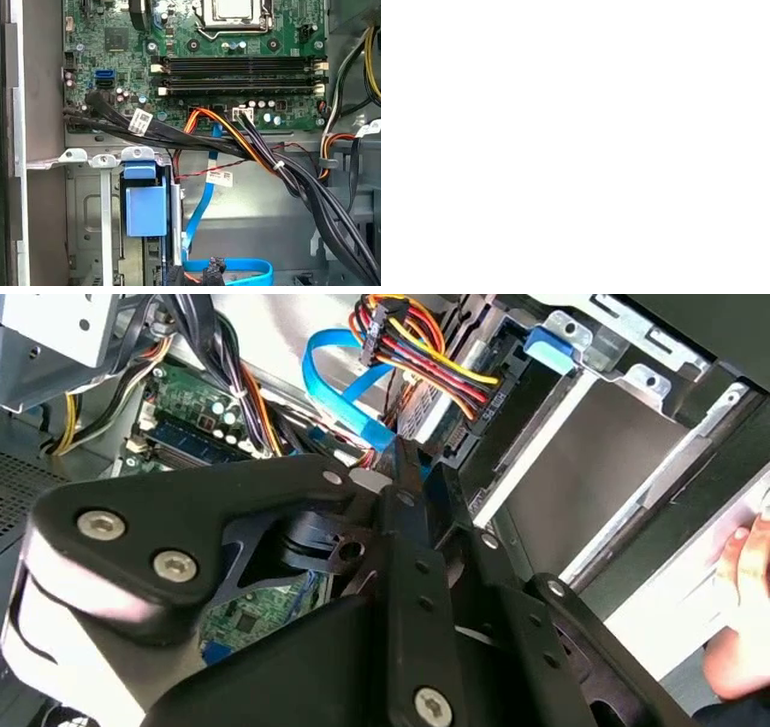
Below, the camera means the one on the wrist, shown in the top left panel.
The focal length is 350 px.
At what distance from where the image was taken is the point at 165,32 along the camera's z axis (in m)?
0.32

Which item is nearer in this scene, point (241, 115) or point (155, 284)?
point (155, 284)

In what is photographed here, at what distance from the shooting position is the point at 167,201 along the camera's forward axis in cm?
19.1

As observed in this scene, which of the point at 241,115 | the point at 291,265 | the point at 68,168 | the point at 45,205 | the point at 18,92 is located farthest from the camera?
the point at 291,265

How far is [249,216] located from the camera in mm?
350

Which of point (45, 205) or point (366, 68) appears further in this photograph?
point (366, 68)

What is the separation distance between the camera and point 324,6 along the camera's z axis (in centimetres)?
33.8

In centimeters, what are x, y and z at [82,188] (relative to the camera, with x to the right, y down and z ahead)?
(-10.4, 4.4, 33.2)

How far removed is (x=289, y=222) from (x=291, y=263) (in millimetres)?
42

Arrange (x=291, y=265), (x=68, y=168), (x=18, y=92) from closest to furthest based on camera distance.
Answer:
(x=18, y=92)
(x=68, y=168)
(x=291, y=265)

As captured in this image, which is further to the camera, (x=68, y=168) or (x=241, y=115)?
(x=68, y=168)

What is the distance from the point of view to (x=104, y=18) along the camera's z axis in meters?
0.32

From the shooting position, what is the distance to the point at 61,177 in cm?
31.6

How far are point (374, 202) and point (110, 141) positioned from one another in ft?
0.85

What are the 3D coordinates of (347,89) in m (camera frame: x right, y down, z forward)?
(0.151, -0.051, 0.344)

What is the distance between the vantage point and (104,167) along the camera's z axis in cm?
18.1

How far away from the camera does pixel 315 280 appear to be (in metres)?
0.35

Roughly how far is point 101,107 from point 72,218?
0.419 ft

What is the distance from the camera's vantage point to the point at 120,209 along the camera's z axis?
7.34 inches

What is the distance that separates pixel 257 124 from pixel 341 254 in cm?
14.0

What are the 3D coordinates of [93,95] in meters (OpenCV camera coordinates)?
(-0.076, -0.037, 0.271)

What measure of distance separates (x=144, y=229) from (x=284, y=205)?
0.21 meters

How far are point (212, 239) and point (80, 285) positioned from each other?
131 millimetres
